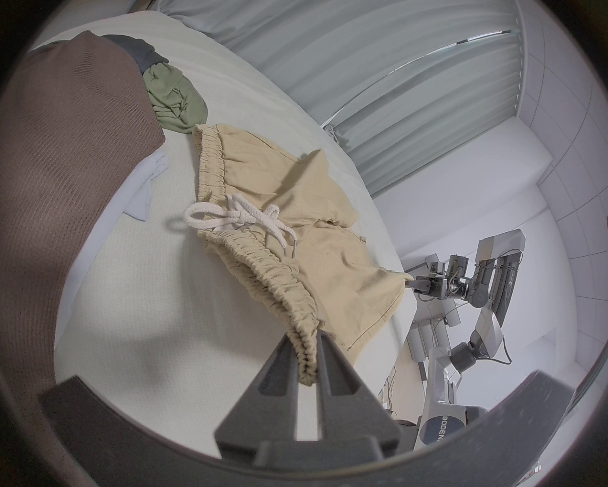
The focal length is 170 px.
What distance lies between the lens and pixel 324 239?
30.6 centimetres

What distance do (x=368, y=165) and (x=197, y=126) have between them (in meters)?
1.881

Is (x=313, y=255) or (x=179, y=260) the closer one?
(x=179, y=260)

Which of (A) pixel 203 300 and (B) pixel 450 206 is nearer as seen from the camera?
(A) pixel 203 300

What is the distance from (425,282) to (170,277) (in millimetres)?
511

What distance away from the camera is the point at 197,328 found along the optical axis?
10.7cm

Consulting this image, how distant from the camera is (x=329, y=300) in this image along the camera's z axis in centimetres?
23.4

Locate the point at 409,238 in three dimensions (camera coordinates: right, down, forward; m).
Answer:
(1.333, -0.063, 1.912)

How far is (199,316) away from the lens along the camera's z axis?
113 mm

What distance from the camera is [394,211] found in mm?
2018

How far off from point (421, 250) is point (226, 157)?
8.943 ft

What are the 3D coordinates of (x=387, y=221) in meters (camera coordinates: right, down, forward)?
(1.098, -0.286, 2.064)

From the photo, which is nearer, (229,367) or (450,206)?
(229,367)

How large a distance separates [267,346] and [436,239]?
2.639m

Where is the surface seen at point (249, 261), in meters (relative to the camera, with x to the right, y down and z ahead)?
(-0.031, 0.010, 0.091)

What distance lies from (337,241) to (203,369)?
301 mm

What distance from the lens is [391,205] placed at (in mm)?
2041

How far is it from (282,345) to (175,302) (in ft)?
0.303

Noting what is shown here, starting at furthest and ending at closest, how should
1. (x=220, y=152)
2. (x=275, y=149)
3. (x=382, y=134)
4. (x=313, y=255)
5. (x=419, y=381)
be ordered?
(x=419, y=381) > (x=382, y=134) > (x=275, y=149) > (x=313, y=255) > (x=220, y=152)

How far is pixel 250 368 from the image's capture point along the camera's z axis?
0.120m

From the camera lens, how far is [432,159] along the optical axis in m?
1.650

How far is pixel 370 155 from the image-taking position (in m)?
1.571

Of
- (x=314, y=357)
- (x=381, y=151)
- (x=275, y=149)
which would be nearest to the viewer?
(x=314, y=357)
